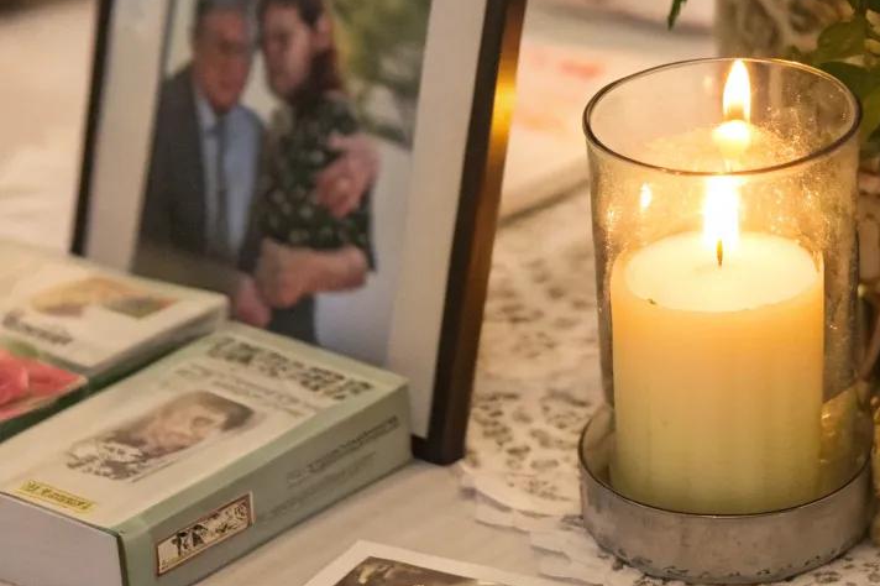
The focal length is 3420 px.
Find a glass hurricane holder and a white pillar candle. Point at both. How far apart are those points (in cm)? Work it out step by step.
Glass hurricane holder: at (726, 284), depth ≈ 117.0 cm
White pillar candle: at (718, 366), depth ≈ 115.8 cm
Offset in the image plane ≈ 2.7 cm
Depth offset = 117.0 - 115.8 = 1.2 cm
Distance = sqrt(offset in the image plane^2 + depth offset^2) = sqrt(2.7^2 + 1.2^2) = 3.0 cm
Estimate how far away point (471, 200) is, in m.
1.25
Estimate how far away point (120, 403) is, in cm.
123.1
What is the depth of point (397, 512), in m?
1.23
